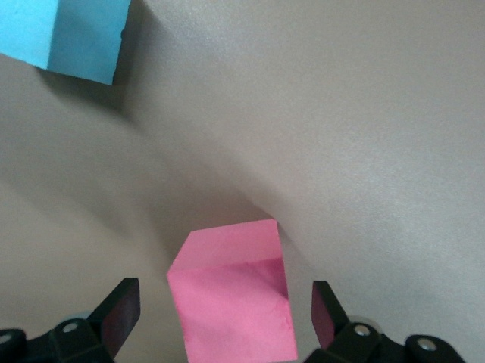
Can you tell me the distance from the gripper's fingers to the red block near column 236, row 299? About 1.8 centimeters
